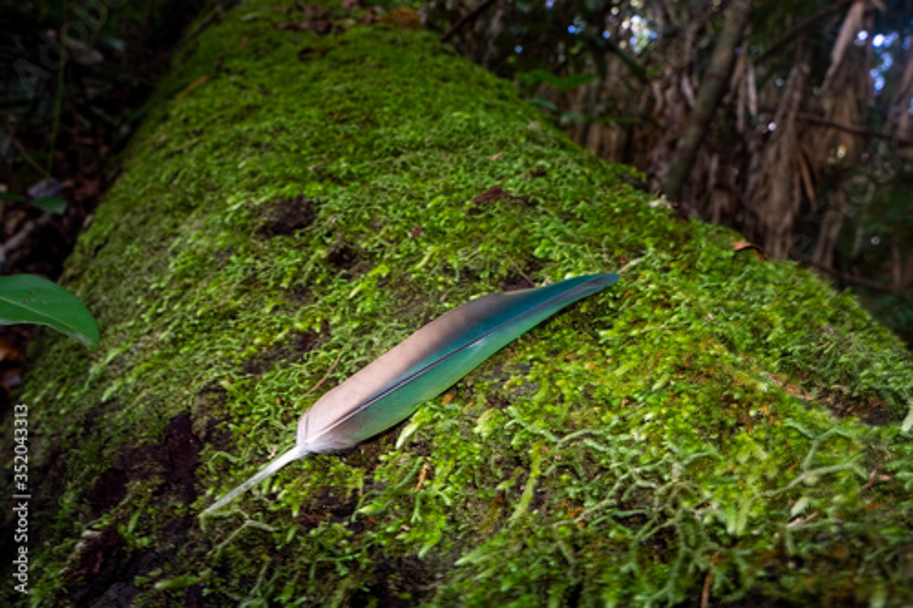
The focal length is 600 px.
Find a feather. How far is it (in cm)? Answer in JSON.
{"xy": [422, 369], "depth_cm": 15.5}
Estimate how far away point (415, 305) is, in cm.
18.4
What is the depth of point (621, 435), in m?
0.136
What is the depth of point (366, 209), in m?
0.220
